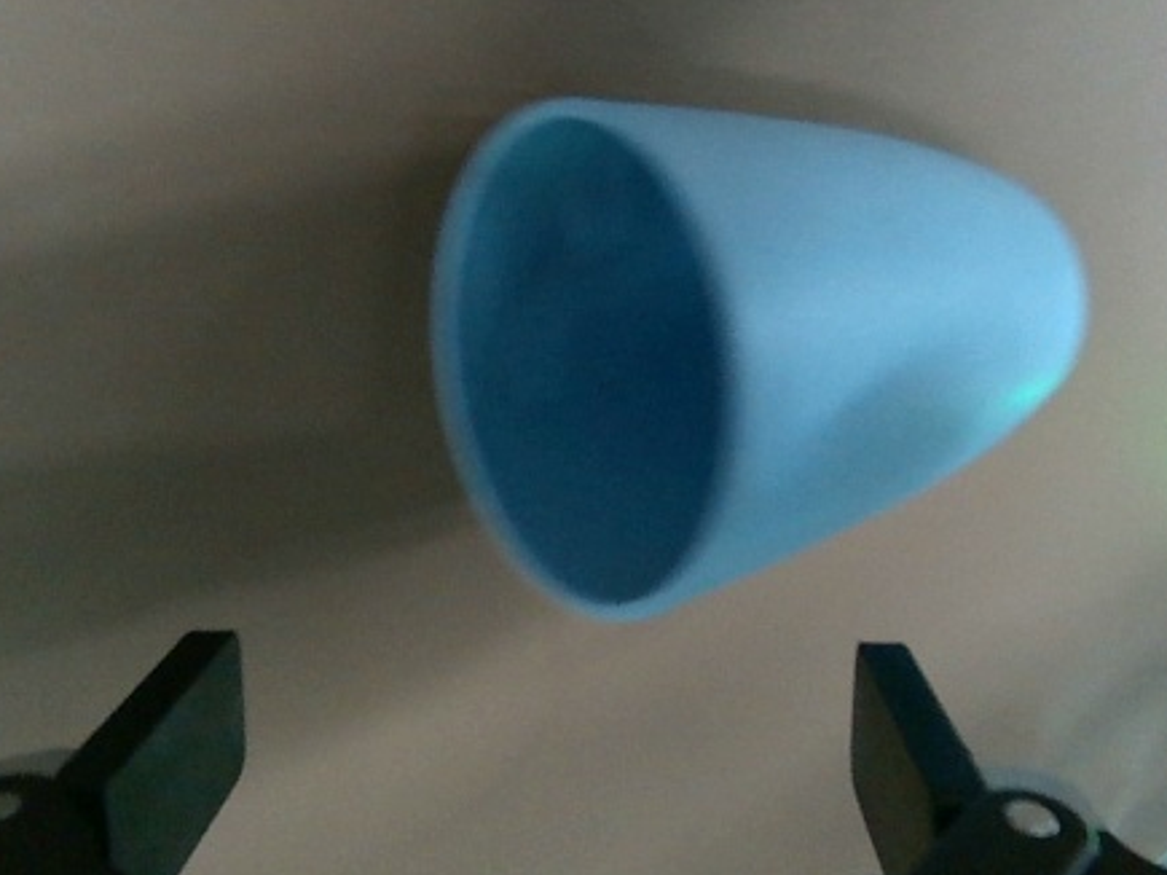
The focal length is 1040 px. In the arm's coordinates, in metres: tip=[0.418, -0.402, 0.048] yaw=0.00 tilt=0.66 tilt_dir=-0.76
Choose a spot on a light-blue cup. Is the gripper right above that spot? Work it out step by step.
Light-blue cup: pixel (878, 320)
Going straight down, the gripper lands at: (424, 502)
Error right in the image ≈ 0.056 m
Error up in the image ≈ 0.056 m
Image right, in the arm's axes = (cos(yaw), sin(yaw)) = (cos(0.00), sin(0.00)) = (1.000, 0.000)
Image up, in the arm's axes = (-sin(yaw), cos(yaw)) = (0.000, 1.000)
Move = error right · image right + error up · image up = 0.056 · (1.000, 0.000) + 0.056 · (0.000, 1.000) = (0.056, 0.056) m
New position = tip + move = (0.418, -0.402) + (0.056, 0.056) = (0.474, -0.346) m
Length of the move = √(0.056² + 0.056²) = 0.079 m
Lined up (within 0.02 m)? 0.079 ≥ 0.02, so no
